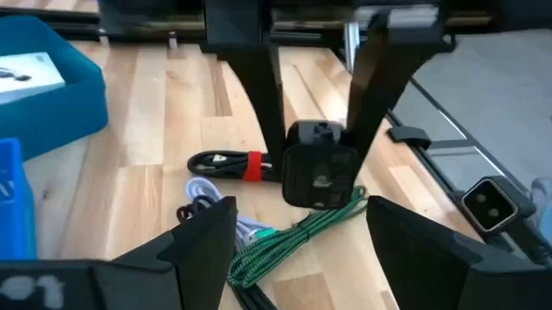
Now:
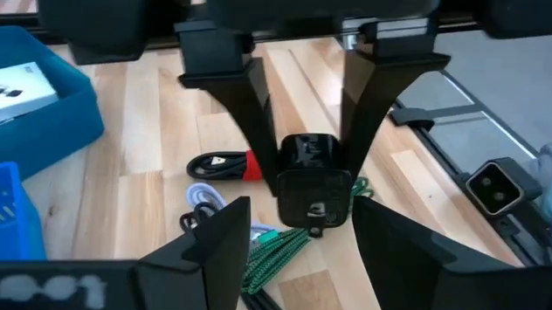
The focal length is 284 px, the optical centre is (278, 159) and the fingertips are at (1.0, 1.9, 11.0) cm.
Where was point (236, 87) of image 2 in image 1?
[254, 56]
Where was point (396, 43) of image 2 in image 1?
[406, 30]
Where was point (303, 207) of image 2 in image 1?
[308, 182]
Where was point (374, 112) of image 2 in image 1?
[383, 97]
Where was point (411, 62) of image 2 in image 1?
[421, 43]
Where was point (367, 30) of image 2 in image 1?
[379, 18]
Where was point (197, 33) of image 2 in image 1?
[224, 5]
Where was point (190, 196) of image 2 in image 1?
[189, 189]
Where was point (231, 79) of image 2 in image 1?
[251, 46]
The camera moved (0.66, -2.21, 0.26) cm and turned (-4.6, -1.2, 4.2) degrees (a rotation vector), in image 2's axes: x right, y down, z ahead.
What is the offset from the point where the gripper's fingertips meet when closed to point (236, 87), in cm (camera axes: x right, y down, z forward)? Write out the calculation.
Same point in image 1: (254, 56)
Lens distortion: small
With the camera's turn undone = (254, 56) rotated by (4.6, 1.2, -4.2) degrees = (251, 32)
Disparity in y = 32 - 87 = -55 px
Pixels from centre = 32 - 159 = -127 px
Depth = (focal length · move down - pixels from centre · move ahead) / disparity = (284 · (-2.21) - (-127) · 0.26) / (-55) = (-627.64 - (-33.02)) / (-55) = -594.62 / (-55) = 10.8 cm
Right of the camera = (x - centre x) · depth / focal length = (236 - 278) · 10.8 / 284 = -1.6 cm
Down from the camera = (y - centre y) · depth / focal length = (87 - 159) · 10.8 / 284 = -2.7 cm
From the fingertips = (right, down, depth) - fingertips = (-1.6, -2.7, 10.8) - (1.0, 1.9, 11.0) = (-2.6, -4.6, -0.2) cm
Would the fingertips close on that exact spot? no
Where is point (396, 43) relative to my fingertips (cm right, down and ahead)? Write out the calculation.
Same point in image 1: (406, 30)
Lens distortion: small
With the camera's turn undone = (406, 30) rotated by (4.6, 1.2, -4.2) degrees = (408, -10)
Disparity in y = -10 - 43 = -53 px
Pixels from centre = -10 - 159 = -169 px
Depth = (focal length · move down - pixels from centre · move ahead) / disparity = (284 · (-2.21) - (-169) · 0.26) / (-53) = (-627.64 - (-43.94)) / (-53) = -583.7 / (-53) = 11.0 cm
Right of the camera = (x - centre x) · depth / focal length = (396 - 278) · 11.0 / 284 = 4.6 cm
Down from the camera = (y - centre y) · depth / focal length = (43 - 159) · 11.0 / 284 = -4.5 cm
From the fingertips = (right, down, depth) - fingertips = (4.6, -4.5, 11.0) - (1.0, 1.9, 11.0) = (3.6, -6.4, 0.0) cm
Would the fingertips close on that exact spot? no
